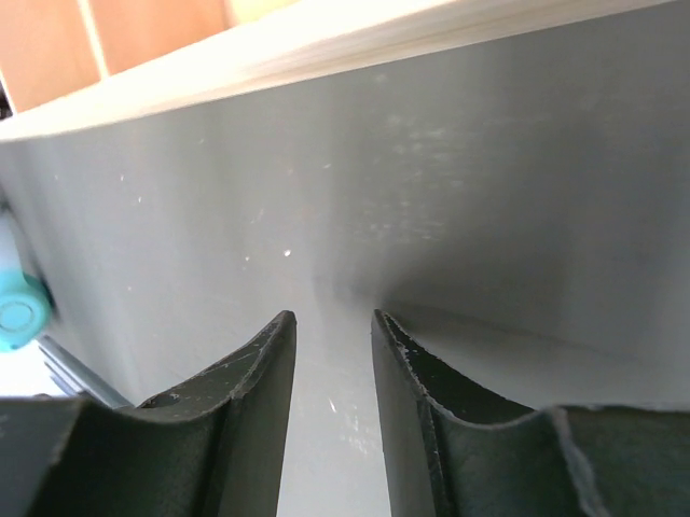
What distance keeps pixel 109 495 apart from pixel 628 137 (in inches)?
4.10

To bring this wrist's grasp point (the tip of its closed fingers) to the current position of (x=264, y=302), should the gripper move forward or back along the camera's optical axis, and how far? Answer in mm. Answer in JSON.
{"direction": "forward", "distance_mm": 48}

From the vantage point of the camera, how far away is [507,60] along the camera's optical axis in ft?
0.316

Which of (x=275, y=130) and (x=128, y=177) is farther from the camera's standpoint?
(x=128, y=177)

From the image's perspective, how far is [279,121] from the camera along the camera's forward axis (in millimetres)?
152

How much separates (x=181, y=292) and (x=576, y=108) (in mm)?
227

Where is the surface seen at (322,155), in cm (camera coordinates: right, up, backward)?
(-0.7, 3.6, -14.3)

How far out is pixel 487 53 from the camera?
0.099 meters

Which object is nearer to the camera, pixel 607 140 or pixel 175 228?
pixel 607 140

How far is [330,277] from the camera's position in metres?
0.161

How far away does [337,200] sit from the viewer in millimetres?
146

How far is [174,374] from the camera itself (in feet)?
1.016

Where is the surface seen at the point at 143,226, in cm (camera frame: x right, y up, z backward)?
(-12.4, 2.2, -26.0)

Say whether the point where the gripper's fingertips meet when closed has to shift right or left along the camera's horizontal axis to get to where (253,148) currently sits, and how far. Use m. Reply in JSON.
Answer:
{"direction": "left", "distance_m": 0.032}

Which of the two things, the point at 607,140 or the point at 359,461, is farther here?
the point at 359,461

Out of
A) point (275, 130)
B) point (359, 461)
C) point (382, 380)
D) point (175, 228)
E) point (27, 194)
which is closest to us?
point (382, 380)

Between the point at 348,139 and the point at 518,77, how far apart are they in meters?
0.054

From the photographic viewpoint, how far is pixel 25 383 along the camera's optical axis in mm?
688

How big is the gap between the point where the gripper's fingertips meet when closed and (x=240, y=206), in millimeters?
71

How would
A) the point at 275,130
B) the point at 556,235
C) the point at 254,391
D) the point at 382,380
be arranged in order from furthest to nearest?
the point at 275,130 → the point at 382,380 → the point at 556,235 → the point at 254,391

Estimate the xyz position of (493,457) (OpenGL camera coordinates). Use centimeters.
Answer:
(1.6, -2.1, -4.6)

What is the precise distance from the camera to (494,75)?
0.326ft

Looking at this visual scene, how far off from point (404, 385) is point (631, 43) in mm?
80

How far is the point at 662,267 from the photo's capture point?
90 mm

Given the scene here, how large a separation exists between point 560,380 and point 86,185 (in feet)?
1.058

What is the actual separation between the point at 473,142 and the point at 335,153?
0.048 meters

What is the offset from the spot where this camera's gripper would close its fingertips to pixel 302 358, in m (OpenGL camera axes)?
(-0.016, -0.023, -0.043)
